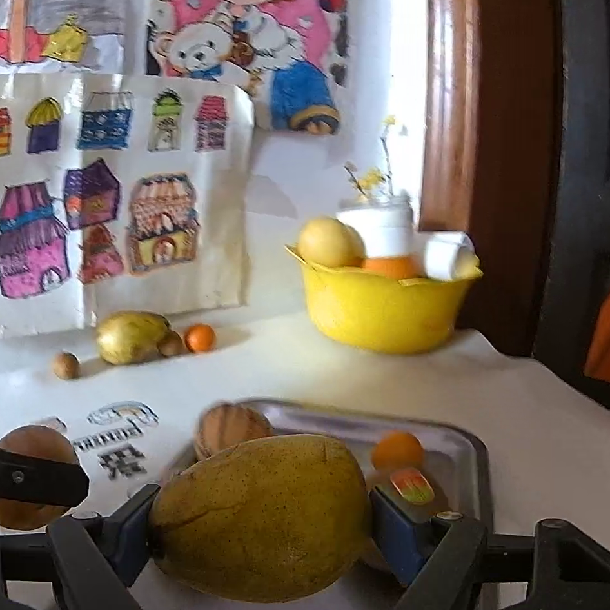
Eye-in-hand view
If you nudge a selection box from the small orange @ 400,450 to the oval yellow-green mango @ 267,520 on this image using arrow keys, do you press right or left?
left
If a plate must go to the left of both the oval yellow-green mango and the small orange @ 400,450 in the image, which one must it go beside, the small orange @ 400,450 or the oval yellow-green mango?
the oval yellow-green mango
